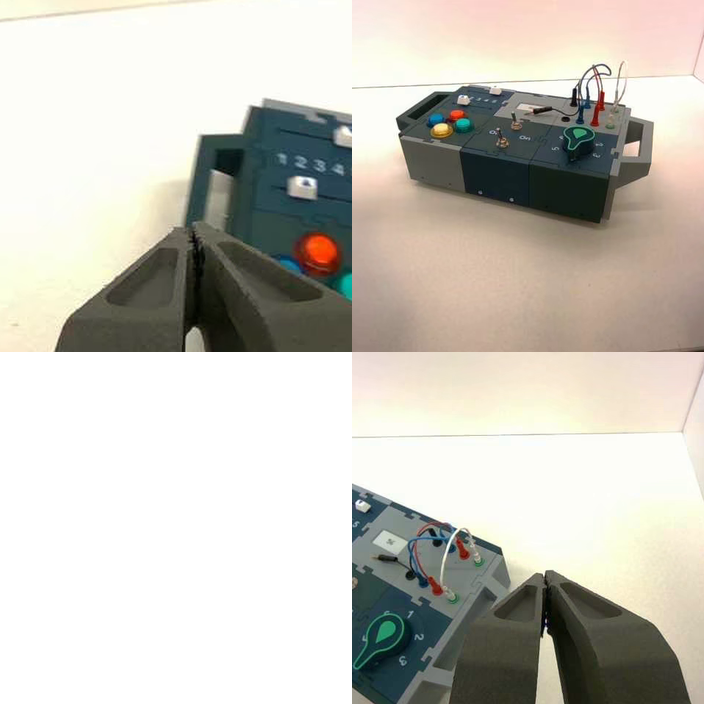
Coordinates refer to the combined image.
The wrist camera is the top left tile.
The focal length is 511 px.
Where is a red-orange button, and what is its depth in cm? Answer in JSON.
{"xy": [319, 252], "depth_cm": 35.1}
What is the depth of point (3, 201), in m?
0.46
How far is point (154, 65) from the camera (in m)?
0.56
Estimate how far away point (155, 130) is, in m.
0.52
